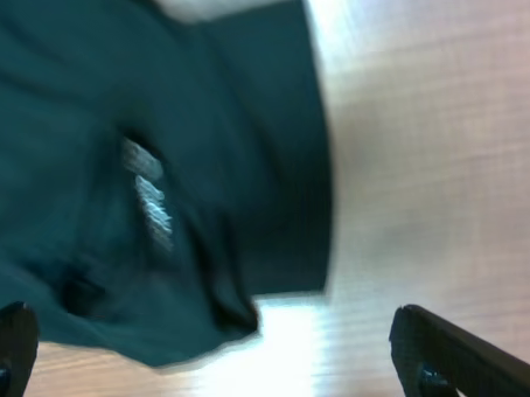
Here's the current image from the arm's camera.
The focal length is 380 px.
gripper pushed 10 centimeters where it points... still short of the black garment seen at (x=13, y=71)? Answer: yes
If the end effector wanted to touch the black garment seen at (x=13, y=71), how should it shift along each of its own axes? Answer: 13.6 centimeters left, 3.5 centimeters up, 19.0 centimeters forward
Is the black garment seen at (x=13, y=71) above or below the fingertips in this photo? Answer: above
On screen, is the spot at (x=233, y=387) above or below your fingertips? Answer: below
